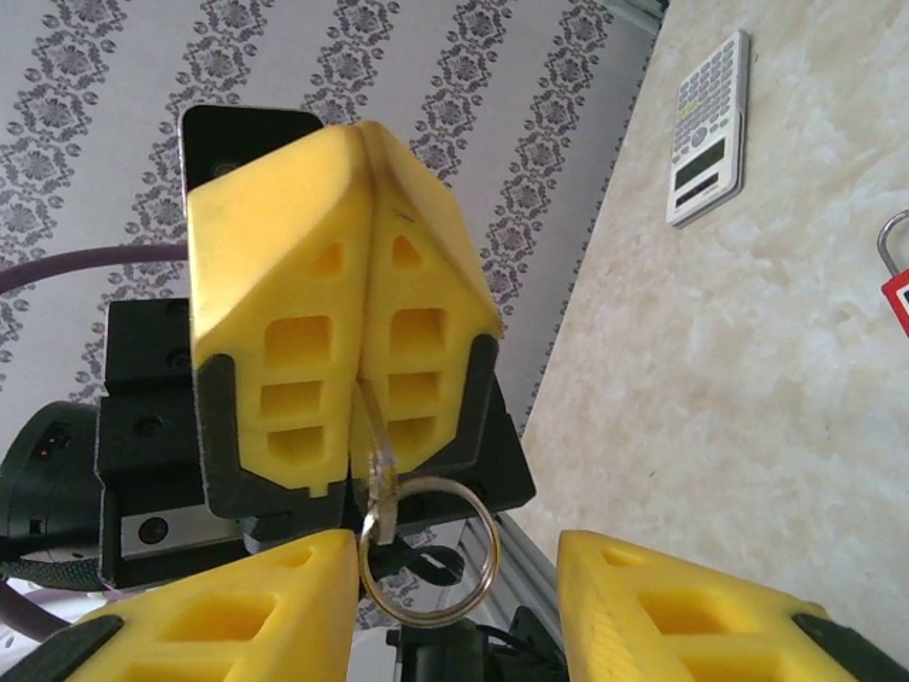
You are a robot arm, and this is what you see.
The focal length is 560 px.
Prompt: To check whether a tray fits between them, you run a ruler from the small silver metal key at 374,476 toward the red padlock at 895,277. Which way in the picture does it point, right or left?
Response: right

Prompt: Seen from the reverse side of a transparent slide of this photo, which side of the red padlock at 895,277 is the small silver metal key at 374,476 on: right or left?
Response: right

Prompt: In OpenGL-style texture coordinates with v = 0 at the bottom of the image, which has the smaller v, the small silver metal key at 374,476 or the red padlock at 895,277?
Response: the small silver metal key

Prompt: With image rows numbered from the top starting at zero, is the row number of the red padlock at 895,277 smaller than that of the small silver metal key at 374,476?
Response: yes

